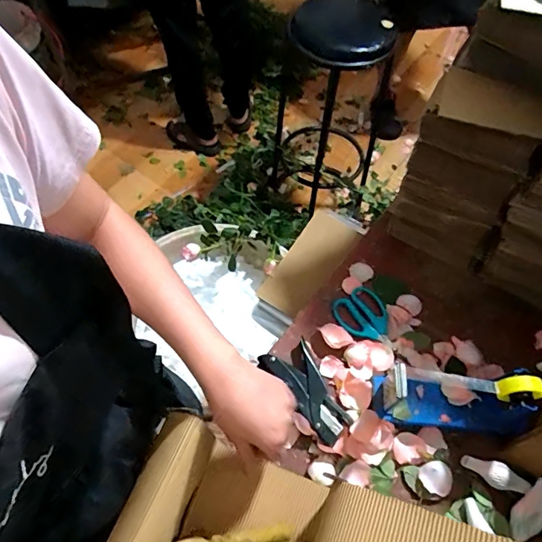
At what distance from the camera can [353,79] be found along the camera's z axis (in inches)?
81.95

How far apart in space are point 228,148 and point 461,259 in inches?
58.93

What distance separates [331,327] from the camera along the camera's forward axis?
0.67 metres

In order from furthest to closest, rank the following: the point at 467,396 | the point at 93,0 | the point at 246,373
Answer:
the point at 93,0
the point at 467,396
the point at 246,373

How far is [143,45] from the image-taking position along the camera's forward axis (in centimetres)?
202.4

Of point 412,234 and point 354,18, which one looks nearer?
point 412,234

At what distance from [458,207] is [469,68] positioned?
18.7cm

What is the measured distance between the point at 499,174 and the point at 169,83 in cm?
183.4

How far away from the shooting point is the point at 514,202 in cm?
59.6

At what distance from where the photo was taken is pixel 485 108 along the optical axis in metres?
0.64

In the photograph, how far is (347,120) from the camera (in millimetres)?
2188

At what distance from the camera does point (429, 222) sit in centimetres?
69.5

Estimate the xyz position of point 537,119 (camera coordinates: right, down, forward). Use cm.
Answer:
(35.7, -20.2, 59.6)

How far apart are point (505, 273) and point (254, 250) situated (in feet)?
2.59

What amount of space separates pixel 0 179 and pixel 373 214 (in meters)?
1.65

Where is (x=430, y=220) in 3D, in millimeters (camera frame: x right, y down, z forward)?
(250, -79, 692)

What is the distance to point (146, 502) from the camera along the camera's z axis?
1.316 feet

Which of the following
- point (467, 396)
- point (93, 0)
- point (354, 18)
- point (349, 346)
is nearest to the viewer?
point (467, 396)

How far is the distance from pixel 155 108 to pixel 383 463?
1949 millimetres

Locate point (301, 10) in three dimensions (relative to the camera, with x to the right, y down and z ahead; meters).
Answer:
(0.089, -0.745, 1.296)

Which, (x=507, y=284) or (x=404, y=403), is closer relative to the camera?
(x=404, y=403)

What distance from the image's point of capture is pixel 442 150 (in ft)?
1.97
